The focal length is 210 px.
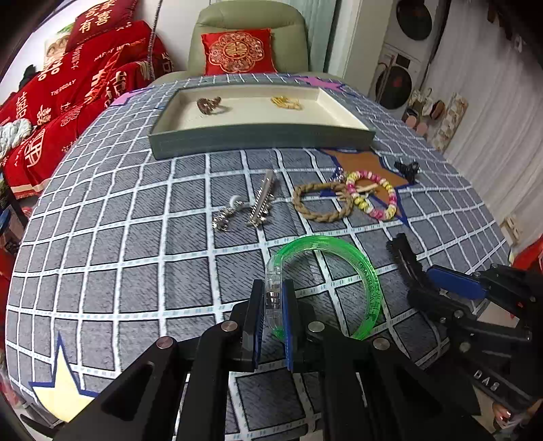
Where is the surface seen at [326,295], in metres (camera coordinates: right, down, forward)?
(0.036, 0.044, 0.137)

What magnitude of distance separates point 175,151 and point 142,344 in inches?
7.77

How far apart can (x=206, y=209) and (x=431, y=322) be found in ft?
0.71

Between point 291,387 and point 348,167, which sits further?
point 348,167

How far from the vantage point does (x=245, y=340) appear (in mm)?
70

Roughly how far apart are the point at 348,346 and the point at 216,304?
0.09m

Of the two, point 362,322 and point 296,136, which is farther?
point 296,136

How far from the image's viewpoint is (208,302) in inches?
4.99

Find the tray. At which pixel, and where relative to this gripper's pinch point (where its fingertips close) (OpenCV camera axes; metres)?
[261, 137], offset (-0.014, -0.143, 0.090)

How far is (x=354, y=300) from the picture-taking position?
137 mm

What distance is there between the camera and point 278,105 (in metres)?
0.32

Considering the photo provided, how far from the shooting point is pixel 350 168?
0.23 m

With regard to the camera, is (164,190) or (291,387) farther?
(164,190)

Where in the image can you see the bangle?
(339, 251)

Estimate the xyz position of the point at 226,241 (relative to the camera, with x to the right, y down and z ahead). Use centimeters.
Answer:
(-3.6, 0.7, 15.6)

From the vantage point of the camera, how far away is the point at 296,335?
0.238 ft

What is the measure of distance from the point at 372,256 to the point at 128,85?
3.744ft

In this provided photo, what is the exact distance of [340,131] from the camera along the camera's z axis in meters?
0.23

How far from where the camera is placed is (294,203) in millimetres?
182
